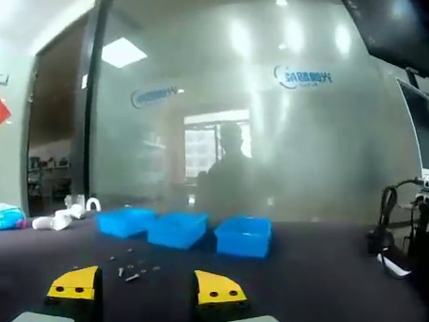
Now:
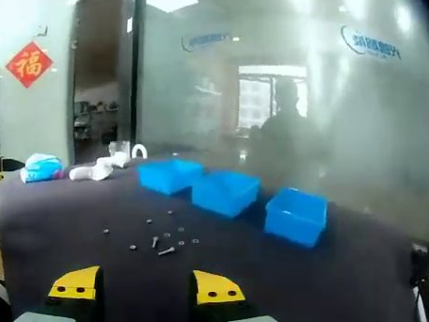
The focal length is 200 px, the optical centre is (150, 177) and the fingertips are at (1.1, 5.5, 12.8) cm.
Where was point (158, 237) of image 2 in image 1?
[123, 268]
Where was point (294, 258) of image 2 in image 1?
[247, 268]
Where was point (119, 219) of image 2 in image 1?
[85, 259]
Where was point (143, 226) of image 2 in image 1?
[108, 262]
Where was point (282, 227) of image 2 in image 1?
[232, 247]
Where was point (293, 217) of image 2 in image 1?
[240, 236]
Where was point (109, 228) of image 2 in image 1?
[77, 265]
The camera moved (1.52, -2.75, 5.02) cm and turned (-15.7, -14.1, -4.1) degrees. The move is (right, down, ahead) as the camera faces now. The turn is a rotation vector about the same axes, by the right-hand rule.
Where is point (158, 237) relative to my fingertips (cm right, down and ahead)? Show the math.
Same point in image 1: (123, 268)
Lens distortion: too large to triangulate
Estimated depth ≈ 30.8 cm
Right of the camera ≈ 1.2 cm
Down from the camera ≈ 9.6 cm
Offset = (right, down, depth) - fingertips = (1.2, 9.6, 30.8) - (1.1, 5.5, 12.8) = (0.1, 4.1, 18.0) cm
Would the fingertips close on that exact spot? no
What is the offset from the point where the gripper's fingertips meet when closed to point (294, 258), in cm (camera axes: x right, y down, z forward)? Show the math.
Same point in image 1: (247, 268)
Lens distortion: too large to triangulate
Estimated depth ≈ 22.8 cm
Right of the camera ≈ 22.0 cm
Down from the camera ≈ 12.4 cm
Offset = (right, down, depth) - fingertips = (22.0, 12.4, 22.8) - (1.1, 5.5, 12.8) = (20.9, 6.9, 10.0) cm
Would the fingertips close on that exact spot? no
